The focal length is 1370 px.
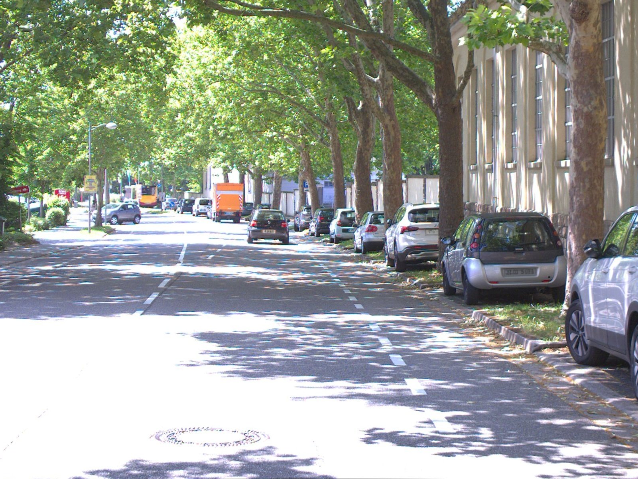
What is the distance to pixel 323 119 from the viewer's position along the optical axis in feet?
215

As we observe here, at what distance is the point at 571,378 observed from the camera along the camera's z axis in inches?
502

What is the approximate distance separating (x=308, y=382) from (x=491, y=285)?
9.58m

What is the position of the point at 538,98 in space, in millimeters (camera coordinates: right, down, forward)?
(5816, -3712, 36271)

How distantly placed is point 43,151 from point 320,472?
56.9m

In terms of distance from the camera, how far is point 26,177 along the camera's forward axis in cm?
6455

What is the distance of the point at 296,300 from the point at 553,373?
417 inches

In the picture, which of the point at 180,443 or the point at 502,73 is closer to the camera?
the point at 180,443

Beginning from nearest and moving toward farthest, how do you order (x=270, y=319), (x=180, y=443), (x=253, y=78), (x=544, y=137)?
(x=180, y=443) < (x=270, y=319) < (x=544, y=137) < (x=253, y=78)

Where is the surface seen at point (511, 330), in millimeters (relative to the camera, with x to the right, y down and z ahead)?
(2340, 1098, 16618)

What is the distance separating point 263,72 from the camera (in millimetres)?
65324

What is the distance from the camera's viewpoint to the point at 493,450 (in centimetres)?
894

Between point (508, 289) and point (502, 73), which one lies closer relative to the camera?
point (508, 289)

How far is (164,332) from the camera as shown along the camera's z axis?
1709cm

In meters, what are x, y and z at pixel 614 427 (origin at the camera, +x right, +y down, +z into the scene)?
(2.17, 1.37, 10.05)

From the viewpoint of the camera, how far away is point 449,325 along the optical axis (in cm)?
1850

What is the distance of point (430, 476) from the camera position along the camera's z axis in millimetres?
8119

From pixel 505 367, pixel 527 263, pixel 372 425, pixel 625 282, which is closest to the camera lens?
pixel 372 425

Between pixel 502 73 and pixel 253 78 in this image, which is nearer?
pixel 502 73

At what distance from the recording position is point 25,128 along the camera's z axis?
54.5 meters

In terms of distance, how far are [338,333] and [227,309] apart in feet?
12.1

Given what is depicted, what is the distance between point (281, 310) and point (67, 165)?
5952 centimetres

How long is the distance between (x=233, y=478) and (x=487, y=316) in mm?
11279
